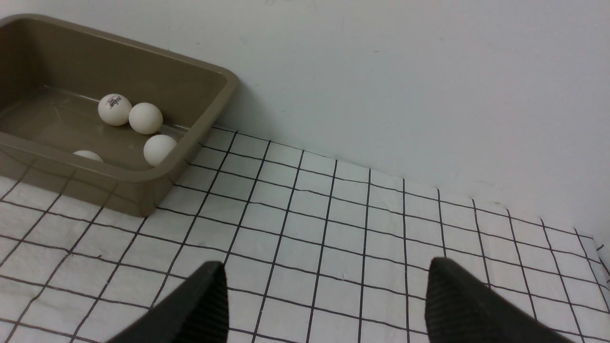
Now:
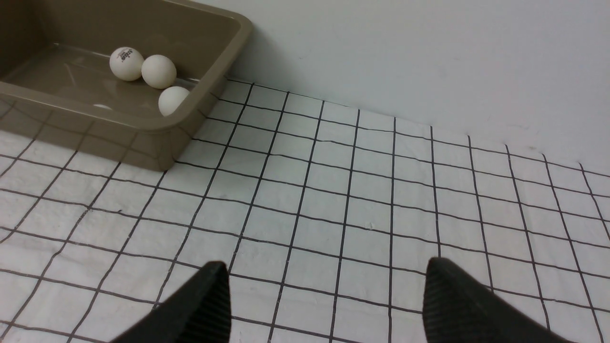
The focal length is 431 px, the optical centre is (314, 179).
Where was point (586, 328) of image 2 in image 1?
out of view
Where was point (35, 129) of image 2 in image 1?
[21, 172]
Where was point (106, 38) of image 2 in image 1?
[97, 83]
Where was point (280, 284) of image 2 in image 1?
[253, 334]
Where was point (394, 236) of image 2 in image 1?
[365, 287]
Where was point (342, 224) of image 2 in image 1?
[315, 273]
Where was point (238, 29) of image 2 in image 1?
[224, 84]
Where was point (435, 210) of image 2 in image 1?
[404, 261]
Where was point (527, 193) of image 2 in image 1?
[491, 247]
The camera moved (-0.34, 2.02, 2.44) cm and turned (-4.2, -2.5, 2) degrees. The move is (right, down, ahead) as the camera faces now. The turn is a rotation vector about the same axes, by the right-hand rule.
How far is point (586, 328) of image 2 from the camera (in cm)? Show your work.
Same point in image 1: out of view, so can't triangulate
Depth by eye ≈ 38.9 cm
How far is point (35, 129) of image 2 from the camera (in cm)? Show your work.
Same point in image 1: (21, 172)
Lens distortion: small
With the camera's turn undone = (21, 172) rotated by (4.2, 2.5, -2) degrees = (46, 151)
Parallax in y = 151 - 129 = 22 px
Pixels from centre = 151 - 179 = -28 px
Depth = (focal length * move down - pixels from centre * move ahead) / parallax = (431 * 2.02 - (-28) * 2.44) / 22 = (870.62 - (-68.32)) / 22 = 938.94 / 22 = 42.7 cm
